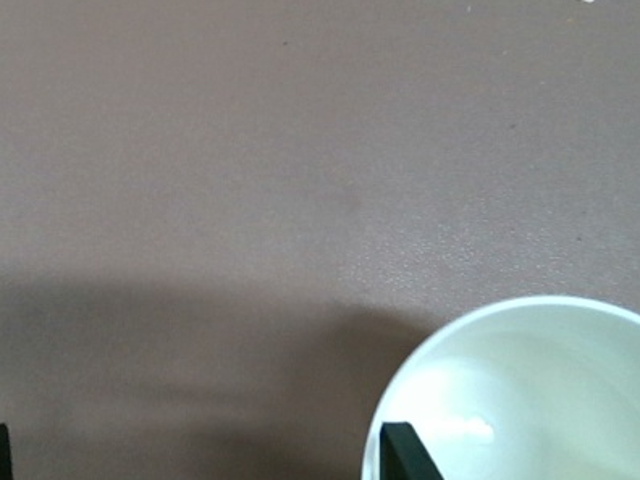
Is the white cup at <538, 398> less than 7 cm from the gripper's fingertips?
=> Nope
